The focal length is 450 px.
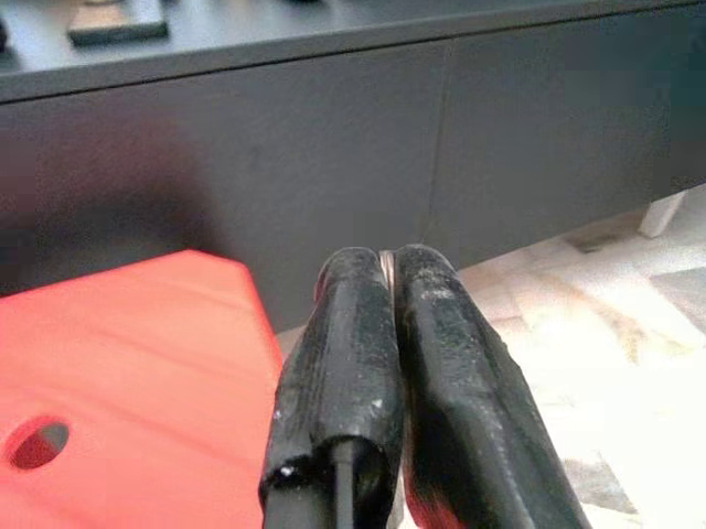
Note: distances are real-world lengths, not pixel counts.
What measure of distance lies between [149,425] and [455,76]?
377mm

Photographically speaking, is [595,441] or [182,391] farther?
[595,441]

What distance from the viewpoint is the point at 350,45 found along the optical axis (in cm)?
36.1

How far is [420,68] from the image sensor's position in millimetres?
397

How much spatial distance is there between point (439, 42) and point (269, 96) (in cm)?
15.9

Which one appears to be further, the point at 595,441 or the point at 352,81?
the point at 595,441

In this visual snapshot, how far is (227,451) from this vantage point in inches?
8.27

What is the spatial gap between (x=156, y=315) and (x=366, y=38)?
269 millimetres

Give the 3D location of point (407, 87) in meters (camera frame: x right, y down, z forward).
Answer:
(0.048, -0.157, 0.402)

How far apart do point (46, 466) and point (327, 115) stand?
0.31m

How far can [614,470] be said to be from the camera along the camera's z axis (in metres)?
0.68

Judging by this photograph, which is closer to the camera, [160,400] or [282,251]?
[160,400]

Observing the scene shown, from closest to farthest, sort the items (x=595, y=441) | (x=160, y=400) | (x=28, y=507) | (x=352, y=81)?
(x=28, y=507), (x=160, y=400), (x=352, y=81), (x=595, y=441)

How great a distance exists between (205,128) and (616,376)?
0.83 meters

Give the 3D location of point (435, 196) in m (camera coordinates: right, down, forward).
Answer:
(0.091, -0.072, 0.498)

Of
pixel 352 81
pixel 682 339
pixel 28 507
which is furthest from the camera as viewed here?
pixel 682 339

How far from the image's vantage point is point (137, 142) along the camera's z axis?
0.33m

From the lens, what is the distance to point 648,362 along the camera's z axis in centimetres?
85.0

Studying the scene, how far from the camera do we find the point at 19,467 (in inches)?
8.15

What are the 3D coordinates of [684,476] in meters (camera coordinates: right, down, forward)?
(0.500, 0.325, 0.679)

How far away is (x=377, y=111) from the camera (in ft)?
1.32

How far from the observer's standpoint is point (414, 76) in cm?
39.8
